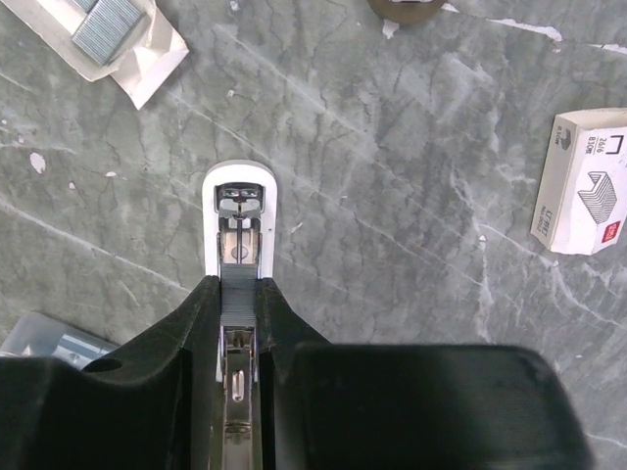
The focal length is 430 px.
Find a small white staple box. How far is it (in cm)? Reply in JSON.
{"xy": [601, 137], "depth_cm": 14.9}
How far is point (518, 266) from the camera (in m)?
0.20
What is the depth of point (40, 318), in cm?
20.4
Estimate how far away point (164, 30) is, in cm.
14.2
